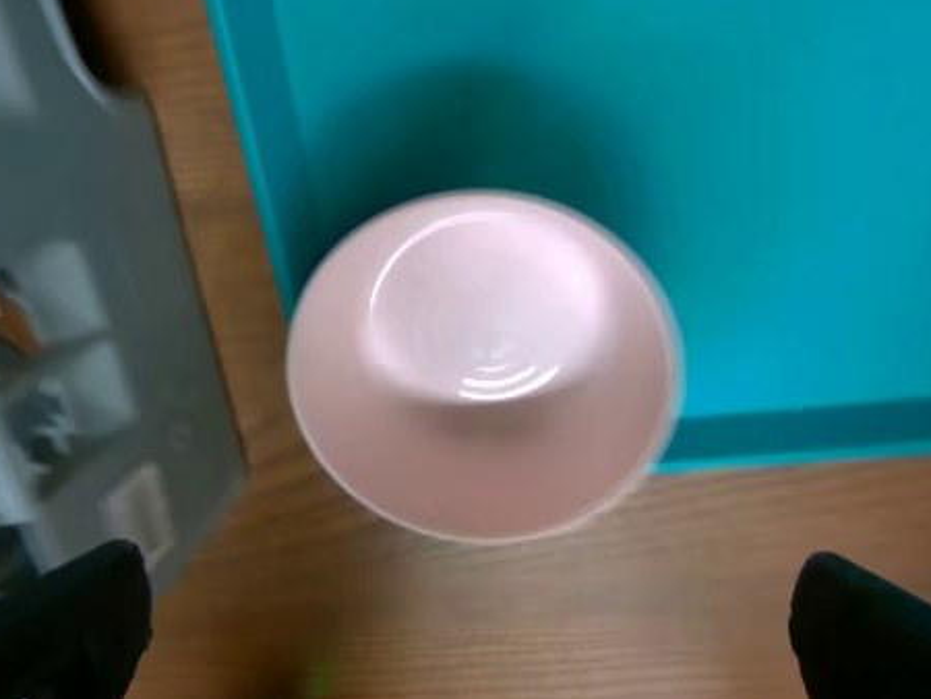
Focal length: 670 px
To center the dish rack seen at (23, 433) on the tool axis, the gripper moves 4.6 inches to the left and 1.0 inches down.
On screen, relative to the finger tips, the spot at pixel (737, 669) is lower.
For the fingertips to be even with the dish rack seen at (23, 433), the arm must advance 2.9 inches.
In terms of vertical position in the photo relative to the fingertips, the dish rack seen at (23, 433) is further up.
